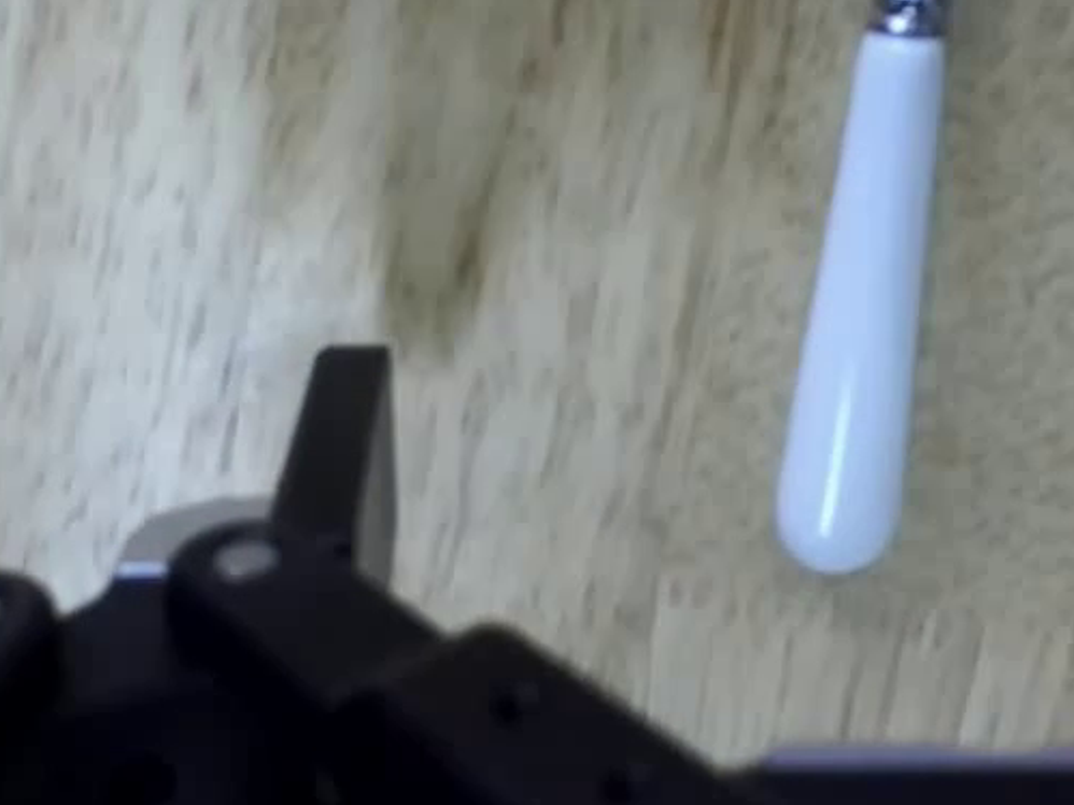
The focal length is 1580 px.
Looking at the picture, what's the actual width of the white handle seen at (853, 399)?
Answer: roughly 11 mm
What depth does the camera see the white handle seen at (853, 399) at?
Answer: roughly 166 mm
